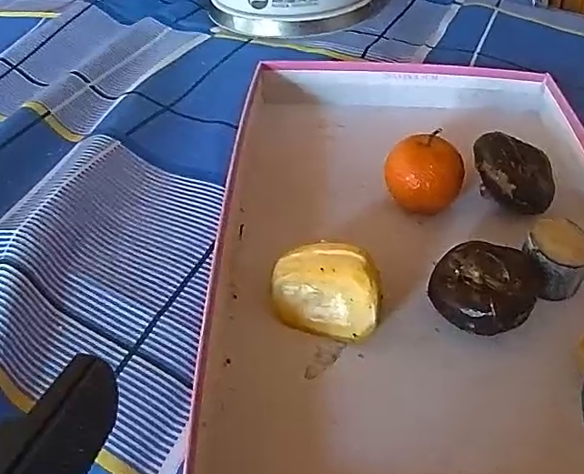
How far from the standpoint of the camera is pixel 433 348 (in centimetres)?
22.4

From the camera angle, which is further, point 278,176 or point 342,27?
point 342,27

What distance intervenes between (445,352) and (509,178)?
0.09m

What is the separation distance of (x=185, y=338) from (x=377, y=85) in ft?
0.65

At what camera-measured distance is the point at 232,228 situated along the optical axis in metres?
0.26

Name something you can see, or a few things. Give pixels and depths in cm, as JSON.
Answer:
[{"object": "pink-rimmed tray", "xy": [444, 469], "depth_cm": 18.7}]

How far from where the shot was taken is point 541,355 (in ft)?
0.71

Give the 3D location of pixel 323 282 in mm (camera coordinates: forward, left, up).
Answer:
(221, -12, -18)

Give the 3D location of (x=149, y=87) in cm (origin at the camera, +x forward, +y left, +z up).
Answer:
(37.2, 10.1, 10.2)

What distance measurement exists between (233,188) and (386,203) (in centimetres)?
8.0

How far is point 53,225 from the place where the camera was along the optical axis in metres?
0.27

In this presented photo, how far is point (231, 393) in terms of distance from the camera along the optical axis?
0.700 ft

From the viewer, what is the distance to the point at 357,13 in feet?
1.45

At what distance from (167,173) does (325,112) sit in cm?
10.5

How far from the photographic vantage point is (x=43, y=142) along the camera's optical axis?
334 millimetres

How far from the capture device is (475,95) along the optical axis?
13.18 inches

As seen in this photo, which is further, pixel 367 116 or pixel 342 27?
pixel 342 27
